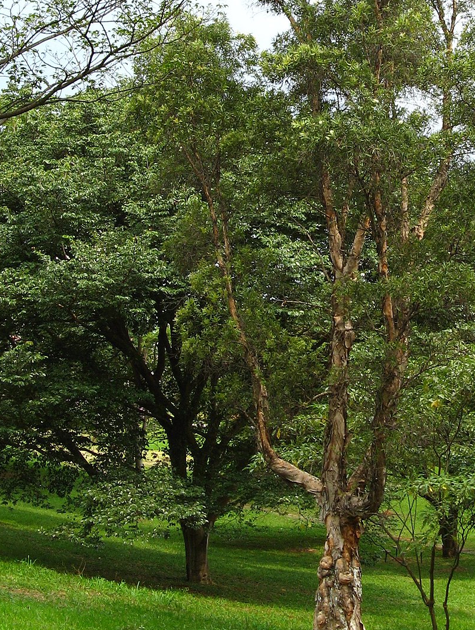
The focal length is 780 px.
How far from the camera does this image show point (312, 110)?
39.9 feet

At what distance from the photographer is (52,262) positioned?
15491 millimetres

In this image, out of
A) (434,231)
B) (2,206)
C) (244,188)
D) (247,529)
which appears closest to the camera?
(434,231)

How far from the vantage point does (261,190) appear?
12711 mm

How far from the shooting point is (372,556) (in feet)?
58.3

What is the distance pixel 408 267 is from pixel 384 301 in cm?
59

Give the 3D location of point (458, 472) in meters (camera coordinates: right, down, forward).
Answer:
(3.20, 2.28, 11.24)

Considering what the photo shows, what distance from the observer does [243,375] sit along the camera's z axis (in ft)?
43.9

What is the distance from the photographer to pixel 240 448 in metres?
19.4

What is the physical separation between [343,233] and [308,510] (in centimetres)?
572

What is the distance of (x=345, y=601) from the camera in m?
11.3

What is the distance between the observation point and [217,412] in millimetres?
18447

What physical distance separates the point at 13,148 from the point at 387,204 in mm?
10824

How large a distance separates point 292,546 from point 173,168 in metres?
20.5

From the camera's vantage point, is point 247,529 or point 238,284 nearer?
point 238,284

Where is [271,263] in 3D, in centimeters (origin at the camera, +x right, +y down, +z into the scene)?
(61, -91, 1366)

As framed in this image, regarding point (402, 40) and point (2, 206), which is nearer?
point (402, 40)

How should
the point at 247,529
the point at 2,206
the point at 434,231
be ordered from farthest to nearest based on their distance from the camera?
1. the point at 247,529
2. the point at 2,206
3. the point at 434,231

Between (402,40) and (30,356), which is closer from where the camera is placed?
(402,40)

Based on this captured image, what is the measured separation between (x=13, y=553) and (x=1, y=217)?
7720 millimetres

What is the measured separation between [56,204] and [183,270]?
410cm

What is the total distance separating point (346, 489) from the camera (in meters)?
11.7

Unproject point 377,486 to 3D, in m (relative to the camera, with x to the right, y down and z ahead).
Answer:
(1.97, 2.41, 10.99)
